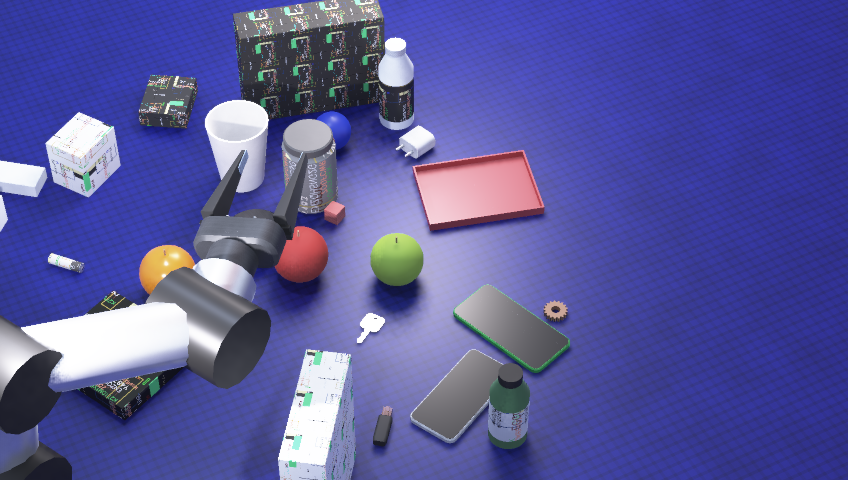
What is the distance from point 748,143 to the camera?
2.58m

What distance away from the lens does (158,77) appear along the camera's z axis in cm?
264.2

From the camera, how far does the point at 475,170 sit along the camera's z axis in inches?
99.82

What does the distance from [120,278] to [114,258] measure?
0.04 meters

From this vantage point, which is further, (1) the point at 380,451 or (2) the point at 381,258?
(2) the point at 381,258

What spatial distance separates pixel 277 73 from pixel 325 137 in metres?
0.20

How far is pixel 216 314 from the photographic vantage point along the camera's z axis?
1892 millimetres

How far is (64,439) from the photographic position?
2.20m

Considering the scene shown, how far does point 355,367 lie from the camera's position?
228.2cm

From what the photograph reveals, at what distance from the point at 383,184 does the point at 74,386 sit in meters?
0.77

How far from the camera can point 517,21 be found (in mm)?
2777

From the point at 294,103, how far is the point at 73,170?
347mm

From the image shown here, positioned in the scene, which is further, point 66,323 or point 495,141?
point 495,141

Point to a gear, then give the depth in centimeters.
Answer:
(553, 315), 233.5 centimeters

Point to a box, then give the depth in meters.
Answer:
(83, 154), 2.451 meters

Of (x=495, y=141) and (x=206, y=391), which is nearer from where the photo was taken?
(x=206, y=391)

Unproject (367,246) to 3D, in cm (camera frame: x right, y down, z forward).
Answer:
(-7.9, 0.9, 243.4)

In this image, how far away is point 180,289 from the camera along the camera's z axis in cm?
191.8

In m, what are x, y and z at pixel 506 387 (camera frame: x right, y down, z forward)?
(0.100, 0.179, 2.119)
